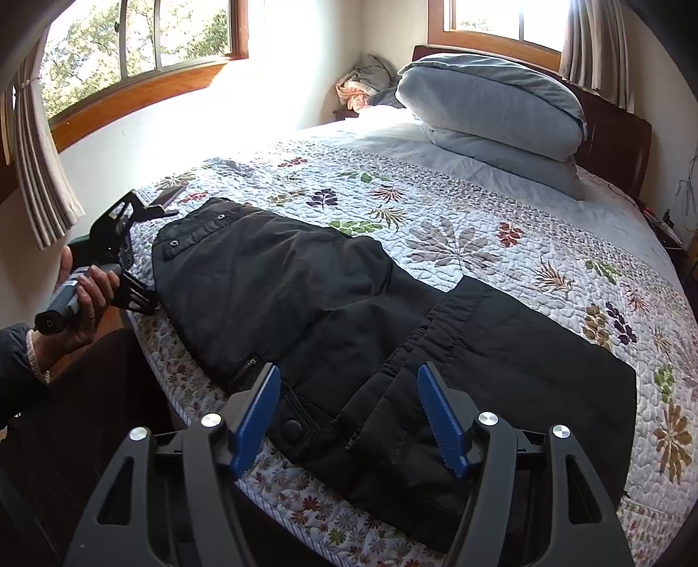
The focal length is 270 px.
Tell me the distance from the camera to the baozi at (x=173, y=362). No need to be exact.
Baozi not found.
